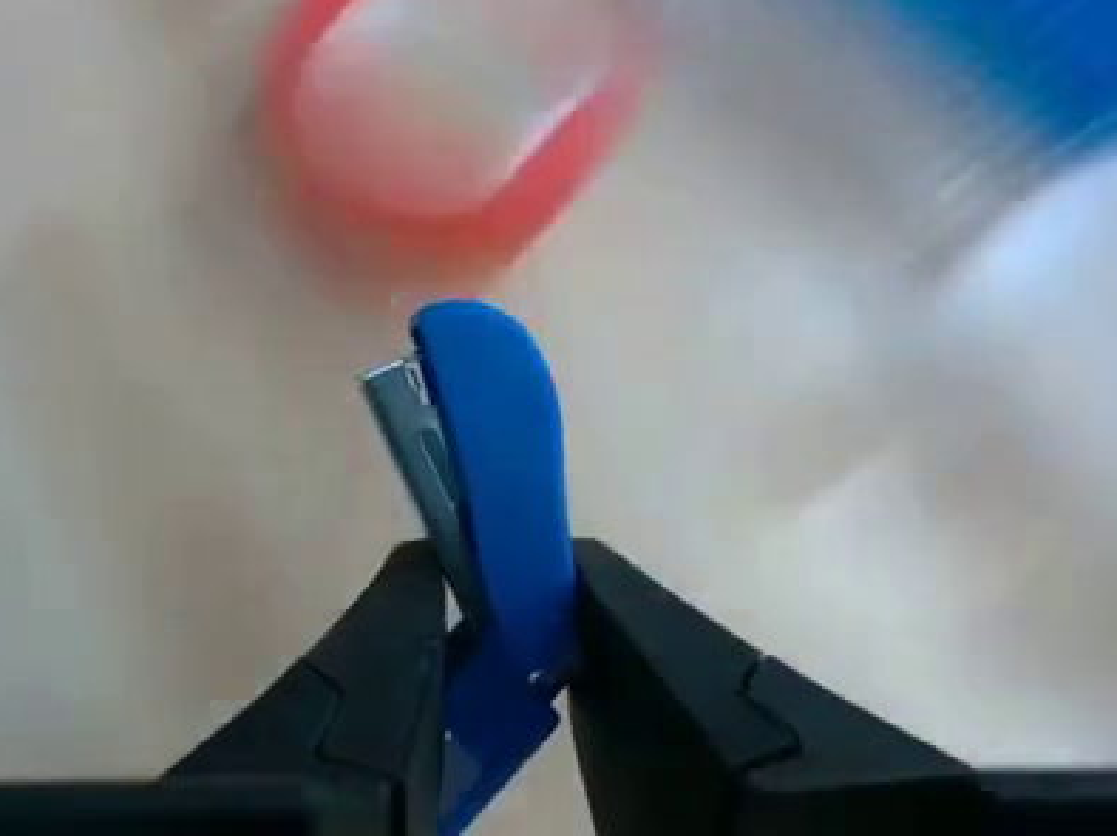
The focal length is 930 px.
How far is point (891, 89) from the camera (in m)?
0.231
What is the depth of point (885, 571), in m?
0.191
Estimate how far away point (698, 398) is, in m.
0.190
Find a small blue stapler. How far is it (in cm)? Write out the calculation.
Pixel: (480, 497)
Edges: (447, 300), (521, 762)
Size in the image = √((521 − 447)² + (762 − 300)²) = 468 px
Real size ≈ 4.9 cm
Distance = focal length × real size ÷ size in the image = 930 × 4.9 ÷ 468 = 9.7 cm
